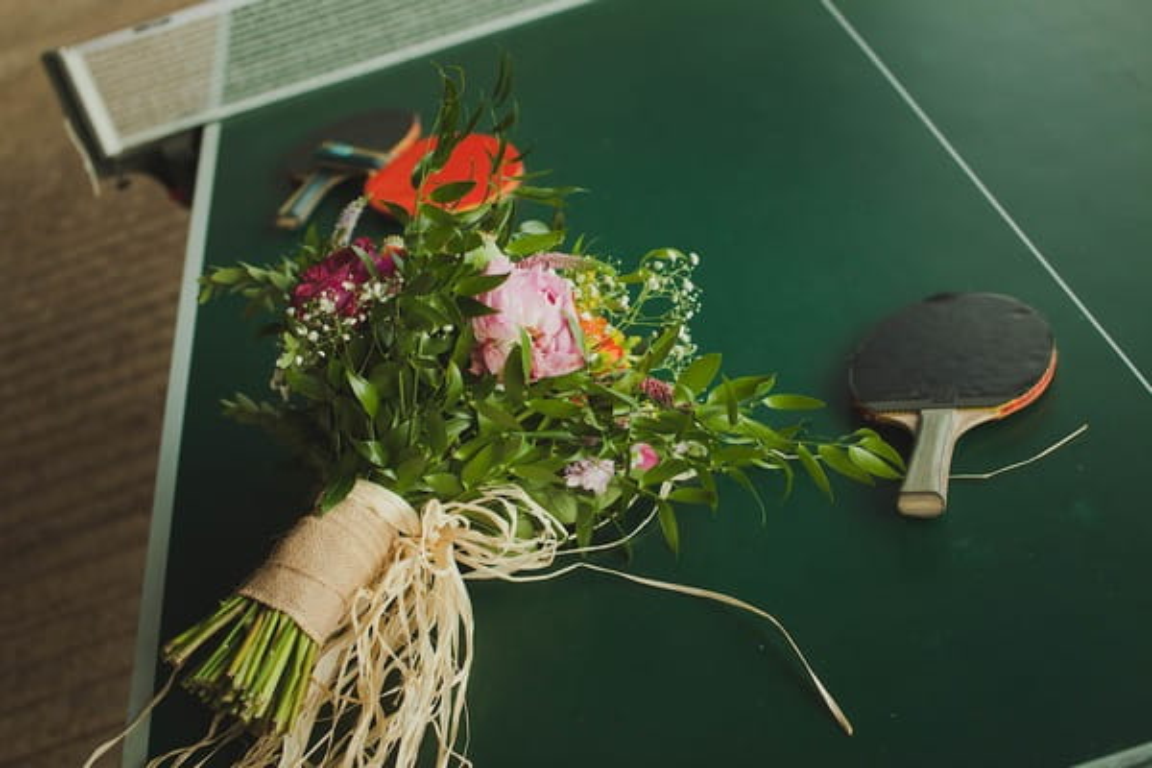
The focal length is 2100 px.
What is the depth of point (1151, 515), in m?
1.455
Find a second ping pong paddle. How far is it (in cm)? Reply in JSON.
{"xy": [949, 379], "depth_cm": 154.7}
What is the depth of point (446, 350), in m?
1.455
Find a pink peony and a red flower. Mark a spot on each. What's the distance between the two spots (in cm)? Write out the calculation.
Pink peony: pixel (530, 315), depth ≈ 142.6 cm
Red flower: pixel (344, 275), depth ≈ 149.3 cm
Difference across the image ≈ 13.7 cm
Depth difference = 149.3 - 142.6 = 6.7 cm
Total distance = sqrt(difference across the image^2 + depth difference^2) = sqrt(13.7^2 + 6.7^2) = 15.3 cm
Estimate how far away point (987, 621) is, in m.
1.426
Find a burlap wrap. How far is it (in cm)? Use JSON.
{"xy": [331, 559], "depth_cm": 144.7}
